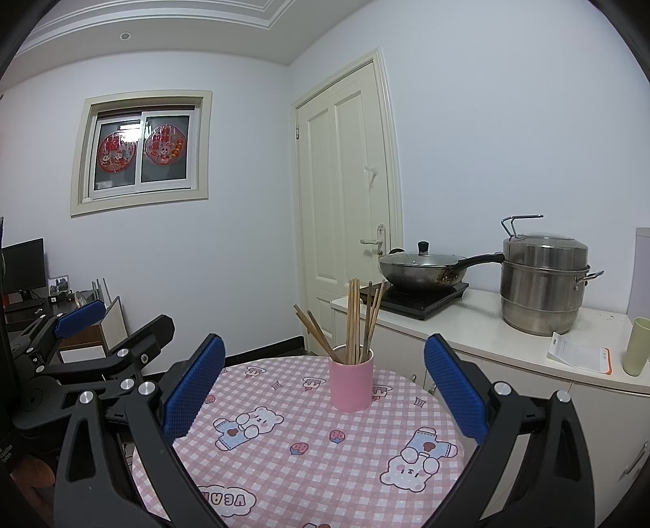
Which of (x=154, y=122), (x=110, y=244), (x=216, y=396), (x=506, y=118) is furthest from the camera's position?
(x=154, y=122)

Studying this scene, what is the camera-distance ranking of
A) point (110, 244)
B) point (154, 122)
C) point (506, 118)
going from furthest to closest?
point (154, 122) > point (110, 244) > point (506, 118)

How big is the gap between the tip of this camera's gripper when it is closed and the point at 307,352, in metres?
2.01

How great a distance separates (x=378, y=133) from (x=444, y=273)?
87.6 cm

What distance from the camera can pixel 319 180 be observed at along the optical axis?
164.9 cm

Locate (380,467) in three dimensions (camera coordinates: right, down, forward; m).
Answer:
(0.081, 0.292, 0.268)

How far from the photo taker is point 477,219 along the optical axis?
2.794 ft

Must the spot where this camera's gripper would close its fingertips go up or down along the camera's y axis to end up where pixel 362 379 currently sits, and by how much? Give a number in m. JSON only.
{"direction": "down", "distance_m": 0.162}

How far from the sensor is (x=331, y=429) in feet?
1.20

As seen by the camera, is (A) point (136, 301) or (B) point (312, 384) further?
(A) point (136, 301)

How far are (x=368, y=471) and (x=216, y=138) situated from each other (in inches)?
75.94

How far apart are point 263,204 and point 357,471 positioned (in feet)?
5.80

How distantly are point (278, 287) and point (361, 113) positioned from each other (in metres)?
1.37

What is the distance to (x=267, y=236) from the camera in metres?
1.84

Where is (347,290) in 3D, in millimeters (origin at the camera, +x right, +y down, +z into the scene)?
(147, 161, 1574)

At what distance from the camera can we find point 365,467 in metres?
0.27

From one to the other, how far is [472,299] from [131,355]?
0.92m

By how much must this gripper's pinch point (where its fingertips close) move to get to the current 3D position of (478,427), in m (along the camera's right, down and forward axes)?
(0.051, 0.018, -0.070)

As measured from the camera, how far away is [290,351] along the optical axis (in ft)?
6.62

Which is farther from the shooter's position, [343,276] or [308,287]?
[308,287]

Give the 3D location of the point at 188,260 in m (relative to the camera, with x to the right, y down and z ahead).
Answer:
(-0.911, -0.030, 1.520)

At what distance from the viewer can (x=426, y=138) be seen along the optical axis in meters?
0.97

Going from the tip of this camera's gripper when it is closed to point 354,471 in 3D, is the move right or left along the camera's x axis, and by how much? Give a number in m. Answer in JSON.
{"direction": "right", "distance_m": 0.042}

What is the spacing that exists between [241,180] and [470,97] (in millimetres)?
1527

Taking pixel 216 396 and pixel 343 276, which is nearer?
pixel 216 396

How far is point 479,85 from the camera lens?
686mm

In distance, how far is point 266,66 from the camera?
162.5 cm
